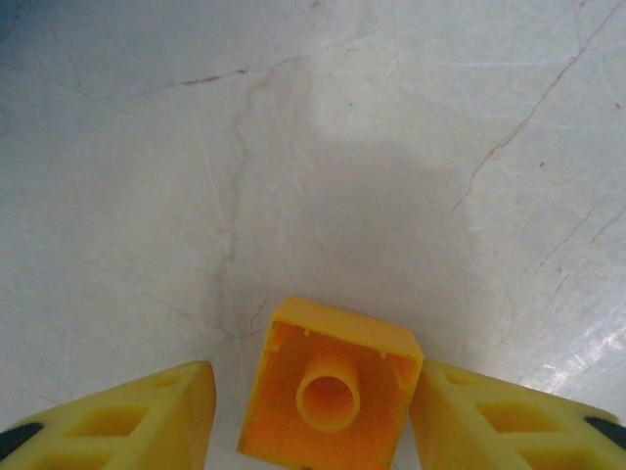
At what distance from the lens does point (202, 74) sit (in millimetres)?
100

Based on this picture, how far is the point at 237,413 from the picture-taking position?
10.4cm

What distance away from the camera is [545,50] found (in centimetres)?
9.1

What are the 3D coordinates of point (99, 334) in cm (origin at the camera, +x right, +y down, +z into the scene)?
(-5.9, 2.8, 10.7)

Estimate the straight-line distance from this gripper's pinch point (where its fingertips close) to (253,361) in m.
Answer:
0.018

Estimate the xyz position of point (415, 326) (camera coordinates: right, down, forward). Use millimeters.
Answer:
(27, 23, 98)

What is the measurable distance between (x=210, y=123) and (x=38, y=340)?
80mm

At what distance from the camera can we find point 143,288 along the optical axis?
105 millimetres

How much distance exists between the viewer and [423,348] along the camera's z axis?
9.8 centimetres

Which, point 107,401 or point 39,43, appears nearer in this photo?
point 107,401

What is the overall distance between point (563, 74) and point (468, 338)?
6.8 centimetres

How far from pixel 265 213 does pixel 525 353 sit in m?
0.075

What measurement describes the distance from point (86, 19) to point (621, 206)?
5.69 inches

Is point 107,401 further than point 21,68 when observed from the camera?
No

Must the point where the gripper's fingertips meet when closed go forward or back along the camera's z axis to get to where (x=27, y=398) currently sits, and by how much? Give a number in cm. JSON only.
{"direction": "forward", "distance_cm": 1.8}

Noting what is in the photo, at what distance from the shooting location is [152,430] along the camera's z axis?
61 mm

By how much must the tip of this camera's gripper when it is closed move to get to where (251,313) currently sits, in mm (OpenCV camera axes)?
(-16, -15, 9)

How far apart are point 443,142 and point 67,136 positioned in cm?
10.1

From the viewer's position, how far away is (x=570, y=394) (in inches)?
3.72

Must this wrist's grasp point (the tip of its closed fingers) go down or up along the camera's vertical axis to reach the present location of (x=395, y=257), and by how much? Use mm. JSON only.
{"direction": "up", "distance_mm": 30}

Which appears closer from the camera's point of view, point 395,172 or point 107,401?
point 107,401

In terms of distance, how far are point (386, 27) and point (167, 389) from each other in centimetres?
9.6

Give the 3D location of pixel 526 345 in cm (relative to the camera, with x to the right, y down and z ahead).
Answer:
(5.5, 2.7, 9.5)

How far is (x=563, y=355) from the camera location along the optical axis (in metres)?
0.094

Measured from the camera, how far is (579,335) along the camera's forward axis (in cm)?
9.4
